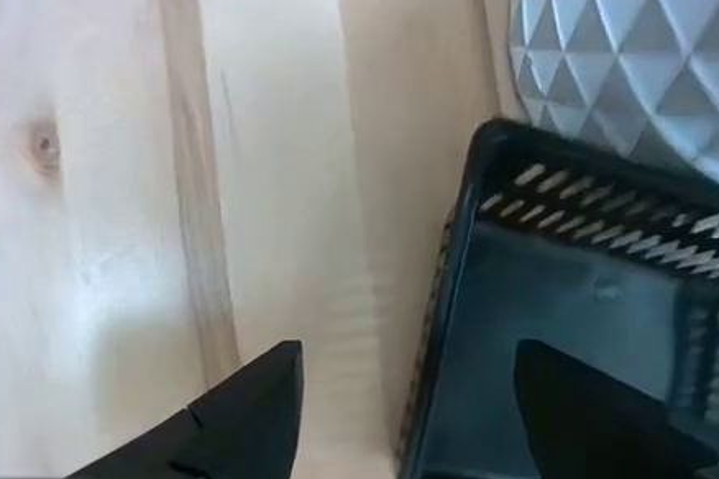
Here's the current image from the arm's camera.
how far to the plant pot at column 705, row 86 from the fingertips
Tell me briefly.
My estimate: 0.088 m.
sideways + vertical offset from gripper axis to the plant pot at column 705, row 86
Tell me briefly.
The gripper should go 0.062 m right and 0.055 m up.
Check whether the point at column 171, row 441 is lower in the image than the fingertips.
Yes.
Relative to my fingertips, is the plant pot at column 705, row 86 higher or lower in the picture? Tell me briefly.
The plant pot at column 705, row 86 is higher in the picture.
